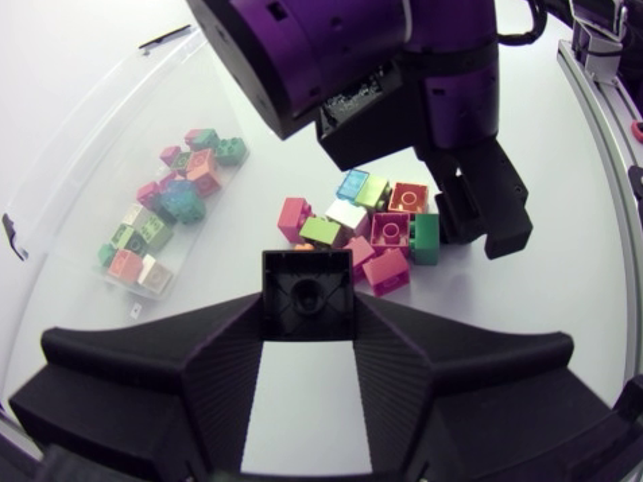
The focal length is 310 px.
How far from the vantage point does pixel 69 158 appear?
274mm

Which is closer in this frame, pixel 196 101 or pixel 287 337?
pixel 287 337

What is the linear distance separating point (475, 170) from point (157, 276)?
298 mm

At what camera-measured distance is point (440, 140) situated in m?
0.143

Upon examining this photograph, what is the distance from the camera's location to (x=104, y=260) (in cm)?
21.8

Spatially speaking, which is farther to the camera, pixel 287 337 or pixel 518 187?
pixel 518 187

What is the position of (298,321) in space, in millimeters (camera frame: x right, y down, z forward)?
(-7, 26, 97)

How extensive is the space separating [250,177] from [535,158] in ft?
1.090

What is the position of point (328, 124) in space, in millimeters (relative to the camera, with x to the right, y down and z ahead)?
(4, -60, 151)

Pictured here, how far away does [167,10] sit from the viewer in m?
0.589

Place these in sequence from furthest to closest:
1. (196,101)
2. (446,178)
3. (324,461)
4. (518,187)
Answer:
(196,101), (324,461), (446,178), (518,187)

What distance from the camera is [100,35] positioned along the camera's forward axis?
0.444 metres

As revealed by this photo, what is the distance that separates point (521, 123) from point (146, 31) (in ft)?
2.773

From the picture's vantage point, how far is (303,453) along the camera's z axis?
19.7cm

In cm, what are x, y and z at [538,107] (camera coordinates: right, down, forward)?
(27.8, -16.2, 28.7)

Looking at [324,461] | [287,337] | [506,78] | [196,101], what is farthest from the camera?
[506,78]

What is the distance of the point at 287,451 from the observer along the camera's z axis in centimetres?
20.1

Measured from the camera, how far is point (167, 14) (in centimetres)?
59.4

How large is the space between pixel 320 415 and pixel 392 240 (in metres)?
0.153

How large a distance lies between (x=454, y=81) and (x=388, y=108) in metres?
0.035

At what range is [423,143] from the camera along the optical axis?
14.7cm

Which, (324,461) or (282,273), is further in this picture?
(324,461)

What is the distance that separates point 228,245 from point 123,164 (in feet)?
0.461
